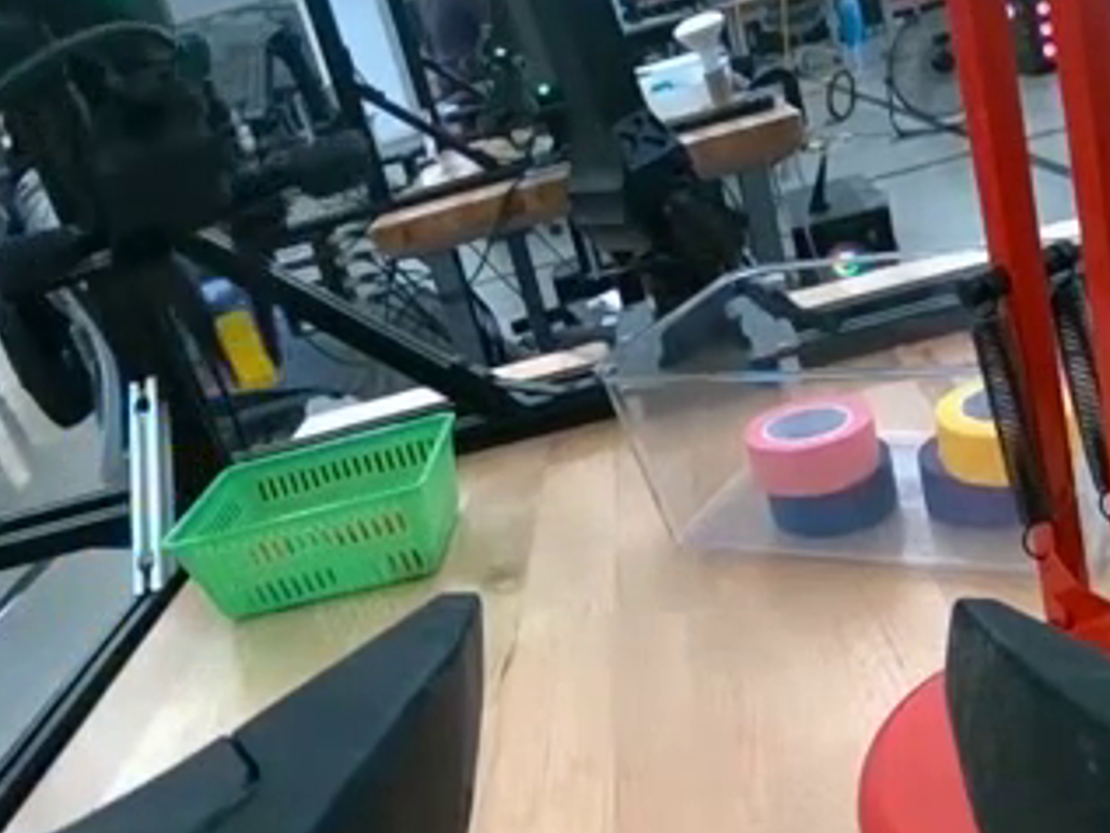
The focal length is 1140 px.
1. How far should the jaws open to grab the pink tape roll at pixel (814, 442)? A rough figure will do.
approx. 5 centimetres
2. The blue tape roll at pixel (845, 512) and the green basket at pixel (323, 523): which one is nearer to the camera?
the blue tape roll
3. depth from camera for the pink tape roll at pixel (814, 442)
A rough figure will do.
approx. 48 centimetres
